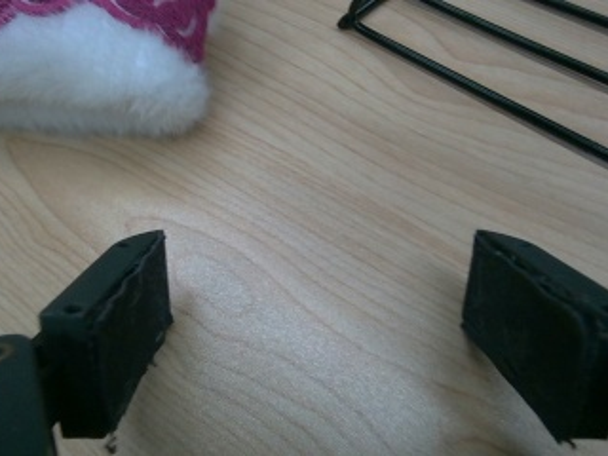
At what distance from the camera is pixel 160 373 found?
0.317ft

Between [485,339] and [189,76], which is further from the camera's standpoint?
[189,76]

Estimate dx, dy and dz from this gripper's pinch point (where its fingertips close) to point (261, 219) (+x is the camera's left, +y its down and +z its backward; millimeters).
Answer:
(15, -9, -5)

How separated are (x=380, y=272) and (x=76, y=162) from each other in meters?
0.099

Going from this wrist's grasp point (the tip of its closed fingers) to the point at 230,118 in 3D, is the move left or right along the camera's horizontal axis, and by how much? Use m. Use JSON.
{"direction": "left", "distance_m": 0.027}

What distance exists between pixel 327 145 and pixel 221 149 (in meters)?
0.034

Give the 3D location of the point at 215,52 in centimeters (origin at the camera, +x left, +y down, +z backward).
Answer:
(3.3, -6.6, -15.4)

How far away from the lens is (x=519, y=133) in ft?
0.444

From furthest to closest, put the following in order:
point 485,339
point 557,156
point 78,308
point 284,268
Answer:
1. point 557,156
2. point 284,268
3. point 485,339
4. point 78,308

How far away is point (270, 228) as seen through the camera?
117 mm

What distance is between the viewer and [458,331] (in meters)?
0.103

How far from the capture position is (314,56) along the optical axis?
15.3cm

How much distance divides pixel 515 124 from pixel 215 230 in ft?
0.334

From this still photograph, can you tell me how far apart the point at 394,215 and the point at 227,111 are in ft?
0.216

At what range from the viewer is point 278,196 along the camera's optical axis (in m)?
0.122

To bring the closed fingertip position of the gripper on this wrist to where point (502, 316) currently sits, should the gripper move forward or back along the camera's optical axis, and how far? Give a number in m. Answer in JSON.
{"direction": "back", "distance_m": 0.038}

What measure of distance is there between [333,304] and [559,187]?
77 millimetres

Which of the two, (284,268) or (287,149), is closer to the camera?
(284,268)

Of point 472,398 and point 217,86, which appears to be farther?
point 217,86

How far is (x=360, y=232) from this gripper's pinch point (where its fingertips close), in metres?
0.014

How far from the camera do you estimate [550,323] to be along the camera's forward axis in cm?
6.3

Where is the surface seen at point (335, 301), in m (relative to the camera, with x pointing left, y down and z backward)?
(-0.008, 0.019, -0.107)

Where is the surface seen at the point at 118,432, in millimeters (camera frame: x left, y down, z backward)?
(42, 46, -91)

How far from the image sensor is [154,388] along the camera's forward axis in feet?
0.312

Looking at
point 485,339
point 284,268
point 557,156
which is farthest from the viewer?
point 557,156

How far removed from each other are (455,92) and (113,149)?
0.382 feet

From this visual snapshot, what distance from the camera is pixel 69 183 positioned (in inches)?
4.84
